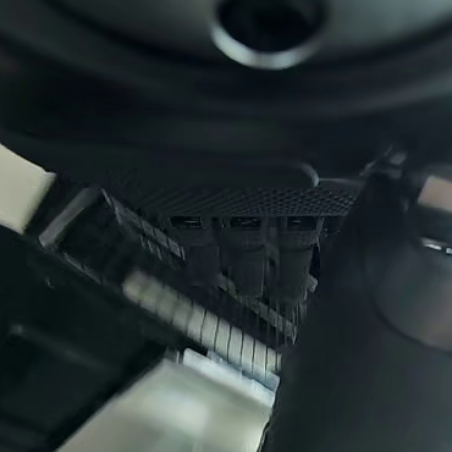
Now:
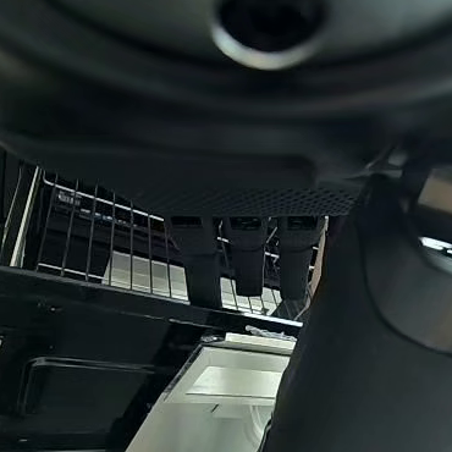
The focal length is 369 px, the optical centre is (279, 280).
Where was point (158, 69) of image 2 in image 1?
on the gripper
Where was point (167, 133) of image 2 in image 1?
on the gripper
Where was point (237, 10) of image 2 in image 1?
on the gripper
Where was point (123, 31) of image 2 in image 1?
on the gripper
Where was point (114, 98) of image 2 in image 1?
on the gripper
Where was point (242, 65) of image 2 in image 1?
on the gripper
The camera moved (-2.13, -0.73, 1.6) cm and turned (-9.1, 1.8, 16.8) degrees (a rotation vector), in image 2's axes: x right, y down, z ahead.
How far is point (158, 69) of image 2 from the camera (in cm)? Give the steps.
In image 1: it moves with the camera, so can't triangulate
Depth ≈ 4.4 cm
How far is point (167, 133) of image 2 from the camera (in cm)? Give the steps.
In image 1: it moves with the camera, so can't triangulate
Depth ≈ 5.1 cm
